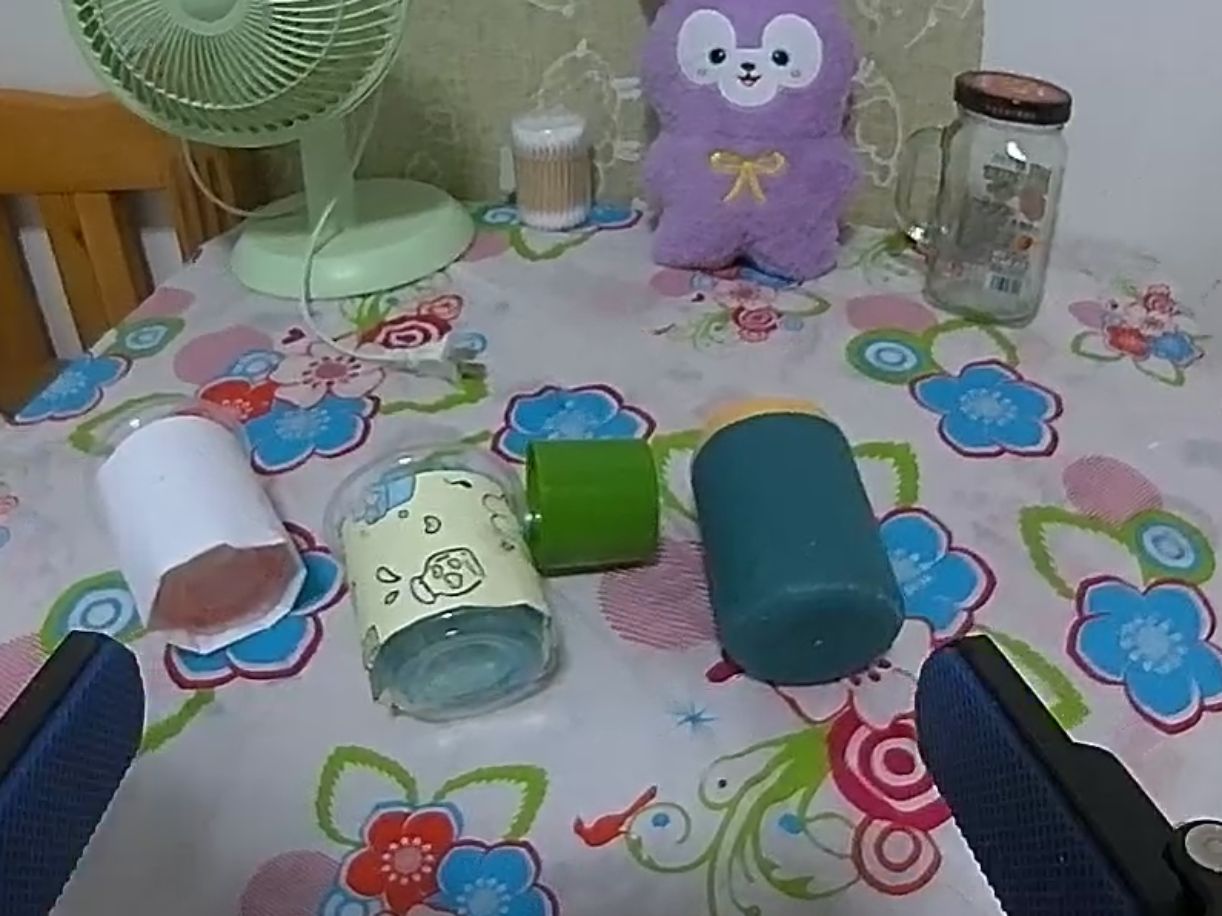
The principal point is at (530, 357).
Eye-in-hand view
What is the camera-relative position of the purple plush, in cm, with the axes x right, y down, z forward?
(13.8, -19.5, 55.1)
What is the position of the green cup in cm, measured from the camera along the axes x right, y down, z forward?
(2.4, 4.5, 35.4)
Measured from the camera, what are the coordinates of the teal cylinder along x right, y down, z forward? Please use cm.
(9.0, 6.9, 29.5)
